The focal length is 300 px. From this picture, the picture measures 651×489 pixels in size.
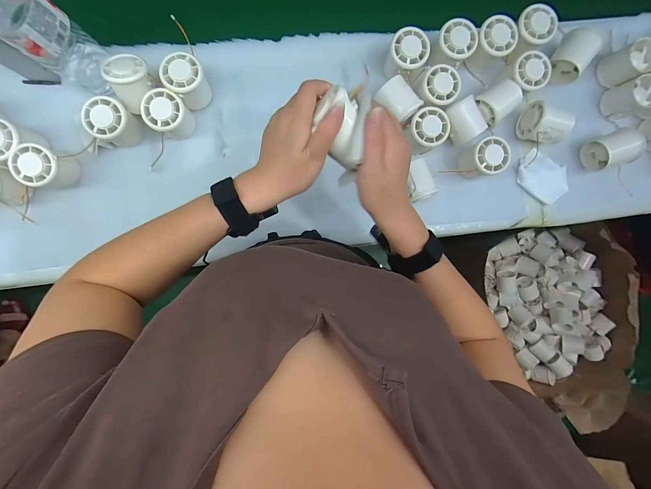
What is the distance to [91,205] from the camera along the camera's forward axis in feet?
1.505

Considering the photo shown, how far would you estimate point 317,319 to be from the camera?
0.186m

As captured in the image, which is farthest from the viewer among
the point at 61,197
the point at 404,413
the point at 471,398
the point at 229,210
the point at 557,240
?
the point at 557,240

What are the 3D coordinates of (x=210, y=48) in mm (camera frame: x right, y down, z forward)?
(-176, -302, 458)

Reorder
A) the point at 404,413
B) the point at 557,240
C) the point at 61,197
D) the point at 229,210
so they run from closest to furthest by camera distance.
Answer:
the point at 404,413, the point at 229,210, the point at 61,197, the point at 557,240

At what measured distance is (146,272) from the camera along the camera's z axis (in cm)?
26.1

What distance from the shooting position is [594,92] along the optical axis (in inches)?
19.93

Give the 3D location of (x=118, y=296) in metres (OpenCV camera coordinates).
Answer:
(-0.173, 0.043, 0.248)

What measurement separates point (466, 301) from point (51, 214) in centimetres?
58.9

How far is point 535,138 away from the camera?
1.505 ft

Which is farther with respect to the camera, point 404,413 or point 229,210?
point 229,210

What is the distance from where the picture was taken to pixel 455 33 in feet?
1.402

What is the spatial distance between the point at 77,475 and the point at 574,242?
122.4cm

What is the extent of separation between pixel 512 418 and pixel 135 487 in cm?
19.1

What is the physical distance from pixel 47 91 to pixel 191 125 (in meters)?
0.219

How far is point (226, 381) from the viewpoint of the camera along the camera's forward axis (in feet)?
0.486

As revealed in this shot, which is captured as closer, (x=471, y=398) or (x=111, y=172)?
(x=471, y=398)

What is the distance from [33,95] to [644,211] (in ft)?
3.344

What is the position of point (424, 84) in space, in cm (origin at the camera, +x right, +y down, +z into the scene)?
(14.2, -23.1, 42.9)

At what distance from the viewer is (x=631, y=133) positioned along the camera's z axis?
17.63 inches

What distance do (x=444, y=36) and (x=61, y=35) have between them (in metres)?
0.486

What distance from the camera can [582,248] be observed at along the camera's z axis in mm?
933

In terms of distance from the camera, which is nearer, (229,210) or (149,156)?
(229,210)
